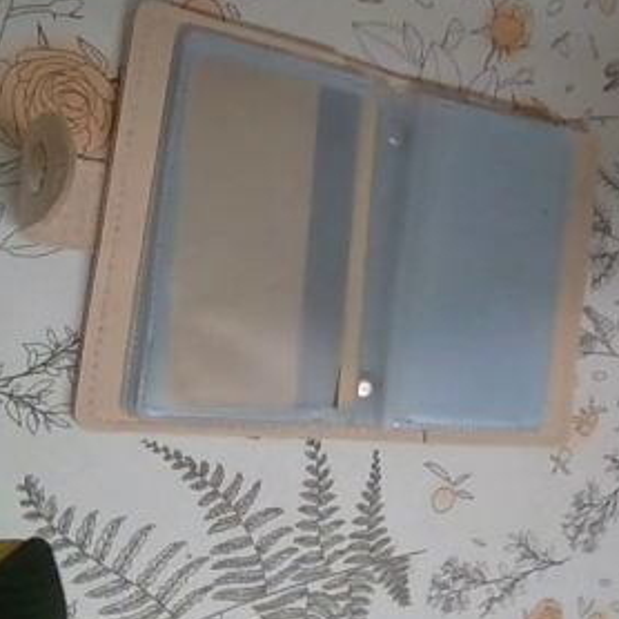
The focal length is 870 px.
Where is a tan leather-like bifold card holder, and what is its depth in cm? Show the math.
Location: (339, 252)
Endpoints: (318, 436), (369, 68)
Size in pixels = sqrt((369 - 318)**2 + (436 - 68)**2) = 372 px
Physical size ~ 10.2 cm
Depth = focal length * physical size / size in pixels = 870 * 10.2 / 372 = 23.9 cm
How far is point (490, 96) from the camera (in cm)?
27.4
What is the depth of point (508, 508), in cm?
28.2
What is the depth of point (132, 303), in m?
0.207
